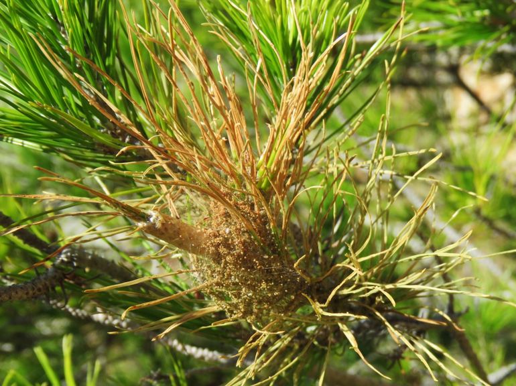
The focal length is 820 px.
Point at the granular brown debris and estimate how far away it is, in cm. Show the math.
Position in the image: (246, 265)
Opposite edges: (214, 202), (272, 317)
Span in the image = sqrt((272 - 214)**2 + (317 - 202)**2) = 129 px
True span ~ 5.0 cm
Distance from the camera = focal length * true span / span in the image = 820 * 5.0 / 129 = 31.8 cm
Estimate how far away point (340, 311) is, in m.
0.351
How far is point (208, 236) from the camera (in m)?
0.314
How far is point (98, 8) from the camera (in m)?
0.347
